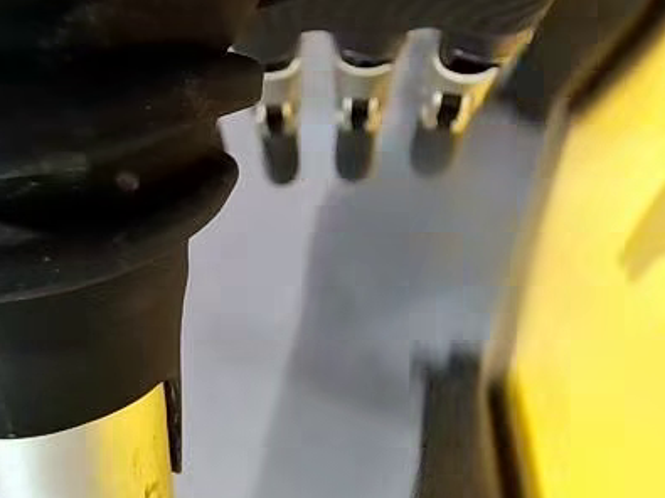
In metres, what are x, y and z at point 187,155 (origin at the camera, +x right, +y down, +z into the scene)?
(-0.018, -0.012, 0.063)

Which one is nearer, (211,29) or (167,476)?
(211,29)

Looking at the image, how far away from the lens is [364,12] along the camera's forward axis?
9.4 cm

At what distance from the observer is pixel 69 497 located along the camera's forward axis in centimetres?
7.1

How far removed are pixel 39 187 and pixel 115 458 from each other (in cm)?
4.2

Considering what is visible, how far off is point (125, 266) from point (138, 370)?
20 mm

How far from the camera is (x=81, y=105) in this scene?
0.151 ft

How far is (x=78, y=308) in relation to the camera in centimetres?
6.1

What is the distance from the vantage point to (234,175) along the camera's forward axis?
2.90 inches

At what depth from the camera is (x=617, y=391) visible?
111 millimetres

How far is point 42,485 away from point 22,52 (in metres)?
0.06

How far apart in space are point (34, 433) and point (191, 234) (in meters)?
0.03

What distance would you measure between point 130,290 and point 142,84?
0.089 feet

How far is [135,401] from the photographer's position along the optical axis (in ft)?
0.24

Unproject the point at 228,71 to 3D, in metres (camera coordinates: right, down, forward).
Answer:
(-0.013, -0.021, 0.059)

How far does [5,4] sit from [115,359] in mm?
45

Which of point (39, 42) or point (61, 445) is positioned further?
point (61, 445)

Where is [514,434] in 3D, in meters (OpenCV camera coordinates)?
(0.047, 0.049, 0.141)

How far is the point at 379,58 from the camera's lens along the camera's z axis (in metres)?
0.12

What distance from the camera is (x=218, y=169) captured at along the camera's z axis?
0.07 m
